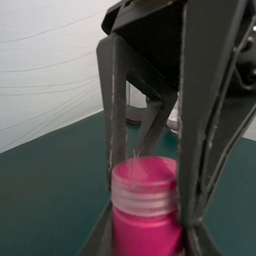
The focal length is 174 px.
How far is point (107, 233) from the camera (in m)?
0.070
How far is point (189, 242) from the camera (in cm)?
7.0
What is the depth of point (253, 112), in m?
0.100
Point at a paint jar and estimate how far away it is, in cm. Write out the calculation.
Location: (145, 228)
Edge pixels: (112, 212), (177, 211)
Apparent size = sqrt((177 - 112)^2 + (212 - 211)^2) = 65 px
Real size: about 2.7 cm
Depth = focal length * real size / apparent size = 174 * 2.7 / 65 = 7.2 cm
